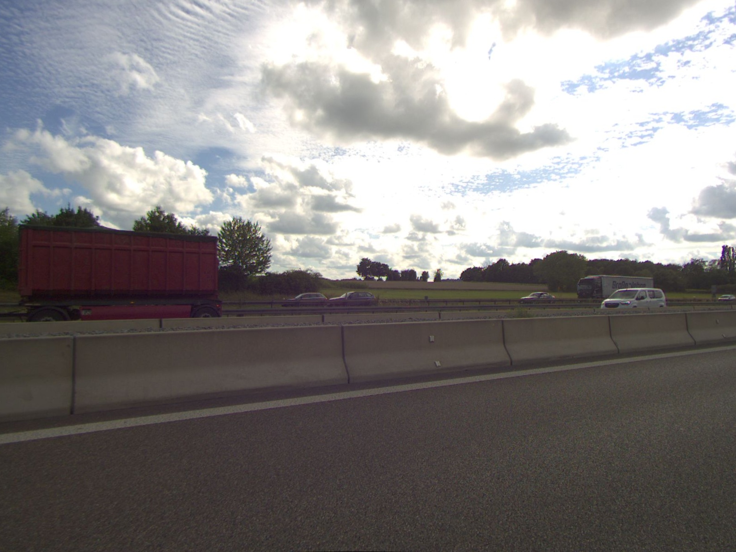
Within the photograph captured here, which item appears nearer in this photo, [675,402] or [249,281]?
[675,402]

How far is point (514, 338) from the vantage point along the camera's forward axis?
8.97m

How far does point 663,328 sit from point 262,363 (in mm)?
10756

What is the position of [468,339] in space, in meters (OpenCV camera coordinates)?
(1.83, 1.12, 8.32)

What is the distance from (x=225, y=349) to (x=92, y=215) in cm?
4387

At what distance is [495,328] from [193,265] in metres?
13.2

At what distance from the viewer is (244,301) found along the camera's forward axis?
62.2 feet

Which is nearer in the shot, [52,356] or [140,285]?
[52,356]

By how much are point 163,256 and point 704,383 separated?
16849 millimetres

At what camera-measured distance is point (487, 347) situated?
849 cm

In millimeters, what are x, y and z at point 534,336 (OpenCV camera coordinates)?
(3369, 1184, 9266)

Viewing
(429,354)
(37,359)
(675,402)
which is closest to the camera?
(37,359)

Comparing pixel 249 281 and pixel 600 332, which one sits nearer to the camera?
pixel 600 332

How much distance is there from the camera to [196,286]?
59.2ft

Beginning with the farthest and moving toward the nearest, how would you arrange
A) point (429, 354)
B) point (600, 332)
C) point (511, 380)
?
point (600, 332) → point (429, 354) → point (511, 380)

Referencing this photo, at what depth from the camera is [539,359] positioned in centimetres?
886

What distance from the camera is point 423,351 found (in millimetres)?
7739

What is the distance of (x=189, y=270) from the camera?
17862 mm

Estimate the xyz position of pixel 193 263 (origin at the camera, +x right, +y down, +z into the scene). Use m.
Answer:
(-6.99, -0.46, 17.94)

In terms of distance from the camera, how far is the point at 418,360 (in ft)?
24.7

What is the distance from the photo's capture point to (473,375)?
7.32 metres

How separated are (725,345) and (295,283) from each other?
143 feet

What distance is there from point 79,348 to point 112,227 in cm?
1302
